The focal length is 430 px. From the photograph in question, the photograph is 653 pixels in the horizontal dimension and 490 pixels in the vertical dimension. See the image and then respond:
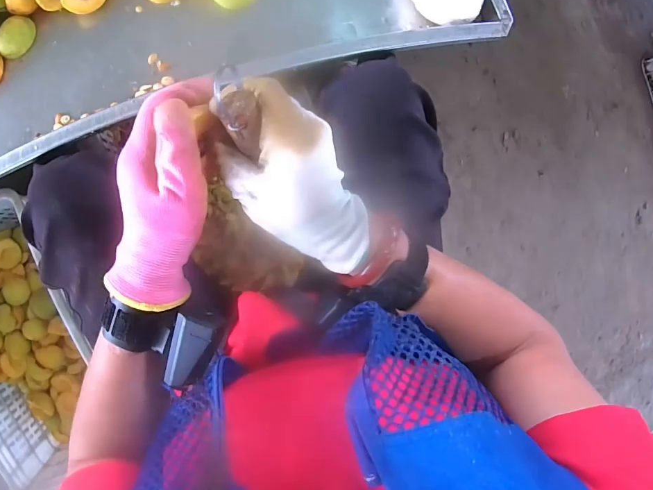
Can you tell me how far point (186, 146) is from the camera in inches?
9.42

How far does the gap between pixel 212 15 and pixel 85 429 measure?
0.49 m

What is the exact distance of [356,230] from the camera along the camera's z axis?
0.972 feet

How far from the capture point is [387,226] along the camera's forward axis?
30.9 cm

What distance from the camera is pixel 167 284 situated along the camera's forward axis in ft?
0.93

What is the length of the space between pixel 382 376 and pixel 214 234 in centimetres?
59.1

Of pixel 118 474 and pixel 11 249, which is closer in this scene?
pixel 118 474

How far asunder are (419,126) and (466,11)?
0.21 m

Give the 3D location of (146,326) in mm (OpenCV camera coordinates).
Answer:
(-131, 58, 285)

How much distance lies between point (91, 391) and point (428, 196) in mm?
373

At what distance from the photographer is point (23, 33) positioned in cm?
42.5

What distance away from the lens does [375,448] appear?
0.20 meters

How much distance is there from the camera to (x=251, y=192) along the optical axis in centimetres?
27.3

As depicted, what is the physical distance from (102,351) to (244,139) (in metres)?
0.20

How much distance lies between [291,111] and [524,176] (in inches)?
36.46

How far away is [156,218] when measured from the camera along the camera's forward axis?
257 millimetres

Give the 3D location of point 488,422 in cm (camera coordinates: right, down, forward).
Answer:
(8.9, 9.5, 20.6)

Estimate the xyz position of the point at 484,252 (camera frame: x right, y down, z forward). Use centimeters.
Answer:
(37.3, 1.6, 95.9)

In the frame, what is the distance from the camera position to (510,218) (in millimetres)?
989
